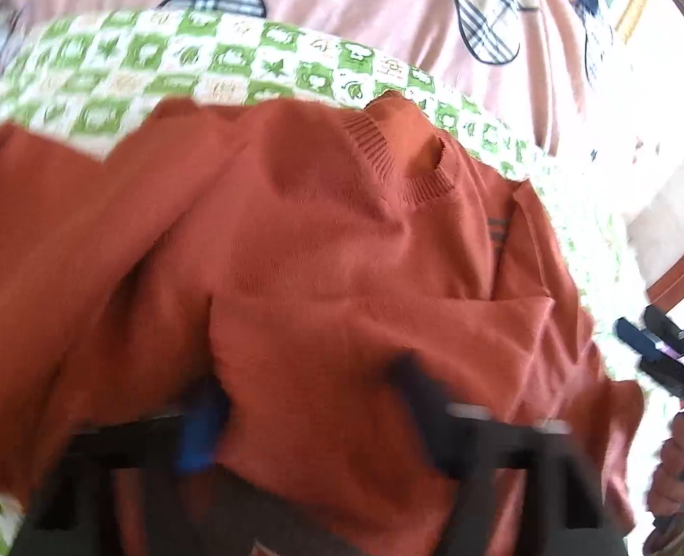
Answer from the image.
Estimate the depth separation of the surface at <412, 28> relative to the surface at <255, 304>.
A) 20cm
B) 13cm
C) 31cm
B
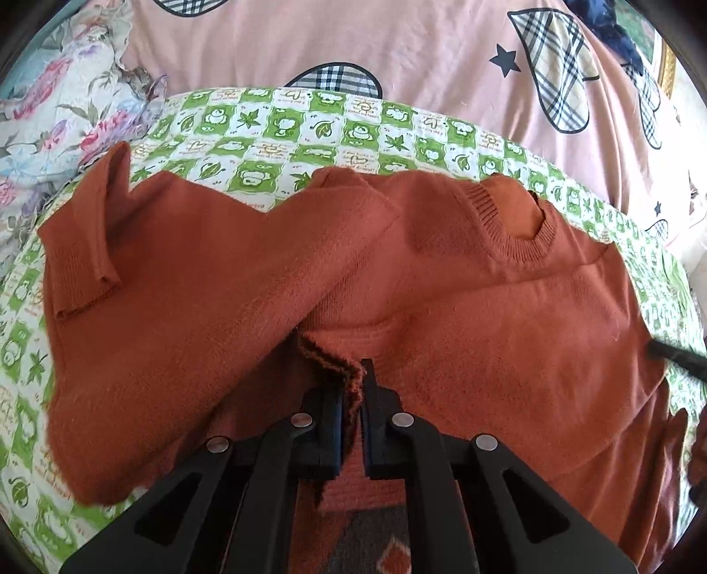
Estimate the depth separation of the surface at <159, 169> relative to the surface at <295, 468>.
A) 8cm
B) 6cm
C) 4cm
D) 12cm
D
